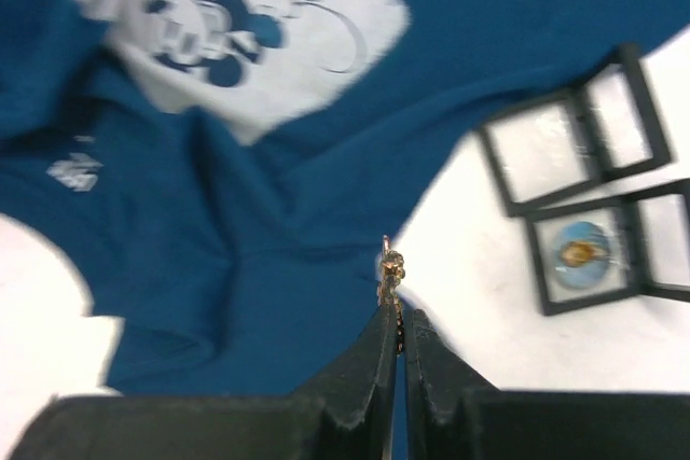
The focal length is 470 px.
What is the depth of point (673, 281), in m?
0.319
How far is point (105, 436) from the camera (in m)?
0.032
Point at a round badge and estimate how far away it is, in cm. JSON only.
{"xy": [581, 248], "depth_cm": 30.2}
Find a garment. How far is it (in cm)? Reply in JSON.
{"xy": [216, 177], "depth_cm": 28.1}
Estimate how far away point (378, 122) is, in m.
0.298
